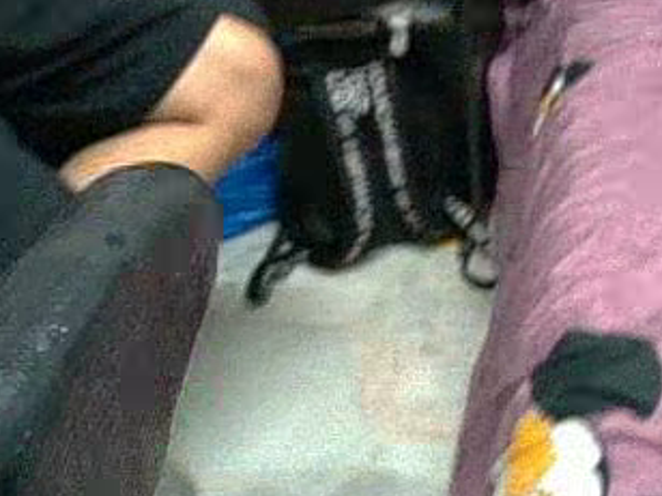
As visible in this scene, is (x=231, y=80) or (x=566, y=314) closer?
(x=566, y=314)

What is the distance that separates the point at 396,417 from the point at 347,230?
0.322m

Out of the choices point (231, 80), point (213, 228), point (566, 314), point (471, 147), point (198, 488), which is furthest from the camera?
point (471, 147)

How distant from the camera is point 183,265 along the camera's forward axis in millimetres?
95

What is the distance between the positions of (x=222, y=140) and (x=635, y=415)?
0.482 meters

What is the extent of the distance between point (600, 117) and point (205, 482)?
62.2 centimetres

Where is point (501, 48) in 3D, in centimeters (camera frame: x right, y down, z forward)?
(26.2, -30.7, 131.0)

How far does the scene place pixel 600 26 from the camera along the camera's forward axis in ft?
3.233

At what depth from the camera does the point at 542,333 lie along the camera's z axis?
0.656 meters

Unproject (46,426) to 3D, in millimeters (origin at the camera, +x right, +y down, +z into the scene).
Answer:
(-19, 12, 65)

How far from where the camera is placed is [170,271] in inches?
3.51

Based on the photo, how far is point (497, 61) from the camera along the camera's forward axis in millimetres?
1257

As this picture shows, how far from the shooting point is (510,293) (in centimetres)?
81.1

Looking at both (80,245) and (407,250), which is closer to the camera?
(80,245)

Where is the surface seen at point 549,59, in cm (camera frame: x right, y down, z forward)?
(26.8, -23.2, 104.4)

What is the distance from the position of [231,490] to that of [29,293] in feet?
3.388

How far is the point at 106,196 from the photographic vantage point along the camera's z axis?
0.292ft

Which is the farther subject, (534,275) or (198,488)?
(198,488)

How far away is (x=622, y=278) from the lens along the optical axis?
652 millimetres

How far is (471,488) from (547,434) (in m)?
0.196

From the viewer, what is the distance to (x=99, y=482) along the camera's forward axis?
0.075m

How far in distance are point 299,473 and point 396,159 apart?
1.489ft

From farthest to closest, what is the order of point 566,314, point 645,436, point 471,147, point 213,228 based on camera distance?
point 471,147 > point 566,314 > point 645,436 > point 213,228
